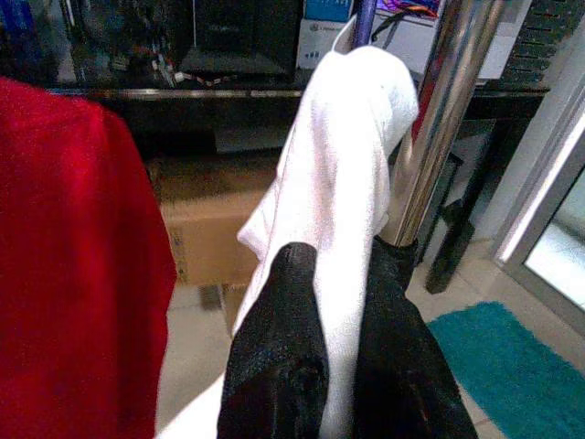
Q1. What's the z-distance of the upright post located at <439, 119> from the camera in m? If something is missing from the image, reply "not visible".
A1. Approx. 0.147m.

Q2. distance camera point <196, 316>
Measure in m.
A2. Approx. 1.016m.

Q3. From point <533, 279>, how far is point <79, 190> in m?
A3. Approx. 1.361m.

